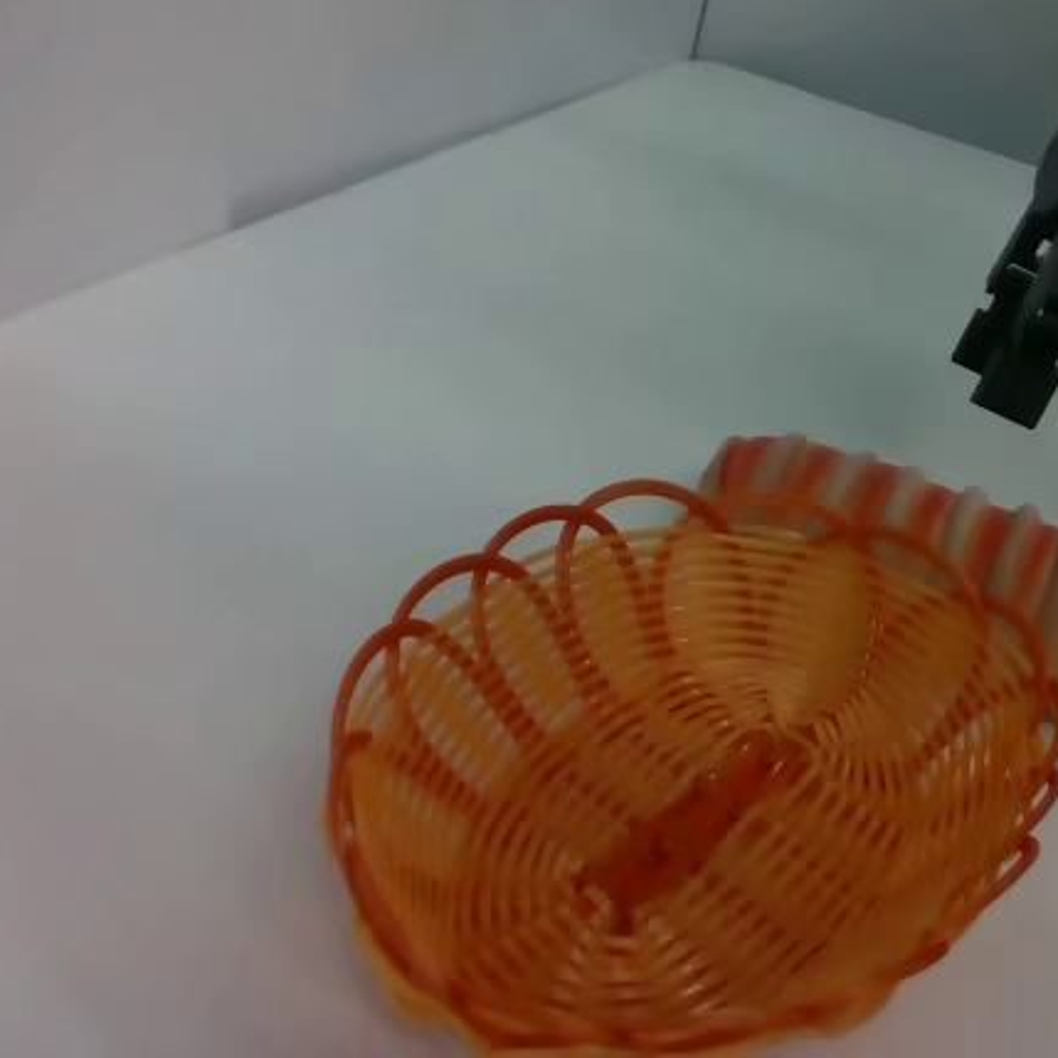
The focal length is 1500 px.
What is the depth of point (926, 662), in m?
0.350
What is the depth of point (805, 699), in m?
0.349
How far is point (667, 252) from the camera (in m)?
0.597
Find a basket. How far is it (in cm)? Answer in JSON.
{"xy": [706, 773], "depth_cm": 32.5}
